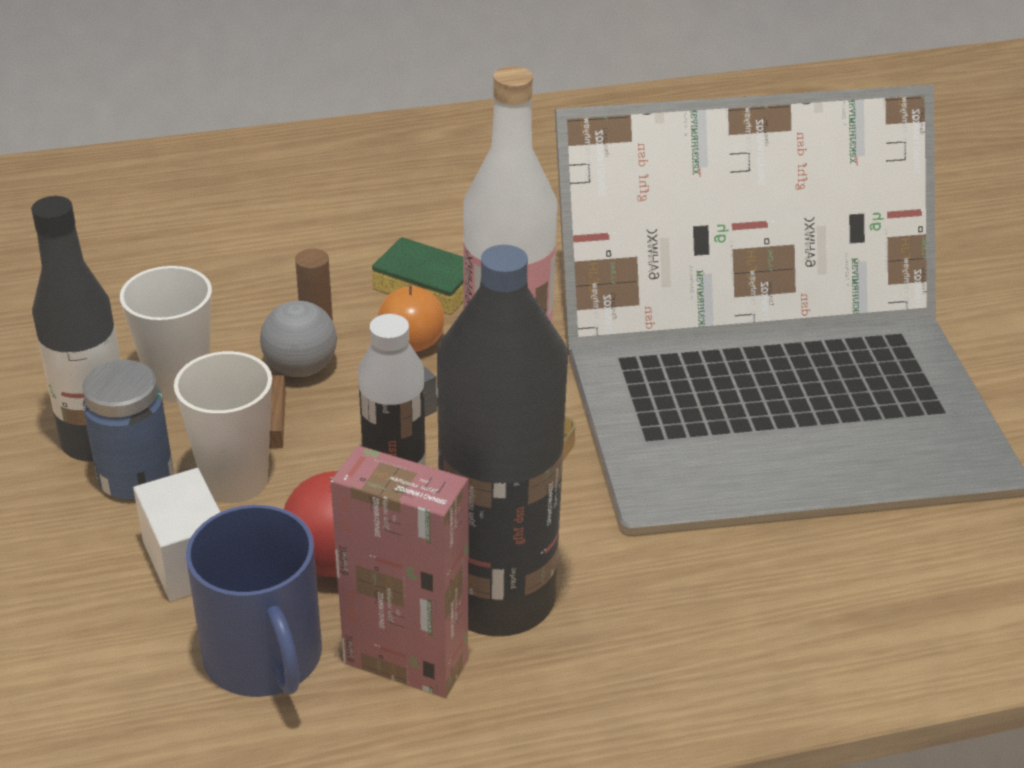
Question: Camera-to-box near (173, 524) range in metres? A rough figure will do. Just the number.
Answer: 1.2

Question: Is the sponge near (421, 271) less than 3 m out from the lens?
Answer: yes

Question: Which has more distance from the camera: the spot at pixel (141, 261) or the spot at pixel (139, 333)?
Answer: spot at pixel (141, 261)

Question: Compute the depth of the cup near (232, 432) in camera coordinates. (Unit: metres) A rough figure will do. Just the number.
Answer: 1.2

Question: what depth is the jar near (126, 427) at
(Unit: metres) A rough figure will do. Just the number.
Answer: 1.2

Question: What's the depth of the spot at pixel (246, 485) in this frame in metres? A rough figure will do. Just the number.
Answer: 1.3

Question: Between the jar near (126, 427) and the sponge near (421, 271), how far is it in metres? A rough figure will do. Just the number.
Answer: 0.4

